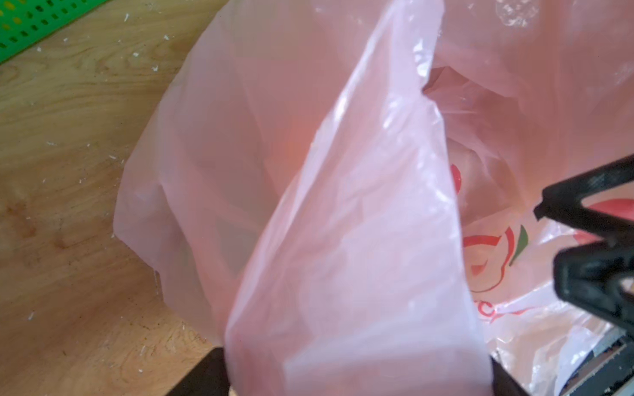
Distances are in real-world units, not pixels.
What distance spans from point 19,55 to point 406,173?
31.2 centimetres

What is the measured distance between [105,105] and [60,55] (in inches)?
1.92

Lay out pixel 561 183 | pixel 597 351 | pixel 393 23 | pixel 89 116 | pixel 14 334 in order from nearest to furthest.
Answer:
1. pixel 393 23
2. pixel 561 183
3. pixel 14 334
4. pixel 89 116
5. pixel 597 351

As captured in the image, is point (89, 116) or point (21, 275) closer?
point (21, 275)

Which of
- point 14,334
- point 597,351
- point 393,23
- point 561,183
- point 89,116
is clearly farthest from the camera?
point 597,351

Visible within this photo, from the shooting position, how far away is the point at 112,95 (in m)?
0.242

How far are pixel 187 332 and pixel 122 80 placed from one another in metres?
0.190

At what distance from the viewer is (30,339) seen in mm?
209

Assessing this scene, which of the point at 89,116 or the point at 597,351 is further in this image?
the point at 597,351

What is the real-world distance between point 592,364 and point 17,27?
0.542 metres

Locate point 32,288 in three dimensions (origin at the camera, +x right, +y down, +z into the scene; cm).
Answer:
(-18.8, 5.7, 21.4)

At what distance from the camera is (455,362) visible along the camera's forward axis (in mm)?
74

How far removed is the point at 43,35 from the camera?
0.774 feet

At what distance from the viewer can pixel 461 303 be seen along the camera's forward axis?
0.073 metres

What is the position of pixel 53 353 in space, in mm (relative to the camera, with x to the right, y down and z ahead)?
(-171, 96, 210)

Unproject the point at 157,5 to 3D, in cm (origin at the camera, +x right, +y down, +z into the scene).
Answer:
(-13.3, -15.2, 26.0)

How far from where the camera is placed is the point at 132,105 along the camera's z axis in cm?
24.3

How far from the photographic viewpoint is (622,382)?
261 millimetres

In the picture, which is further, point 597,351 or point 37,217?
point 597,351

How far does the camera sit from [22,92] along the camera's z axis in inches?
9.22

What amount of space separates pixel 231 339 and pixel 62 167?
0.222 meters

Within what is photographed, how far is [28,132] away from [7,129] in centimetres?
1.3

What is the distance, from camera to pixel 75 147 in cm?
23.2
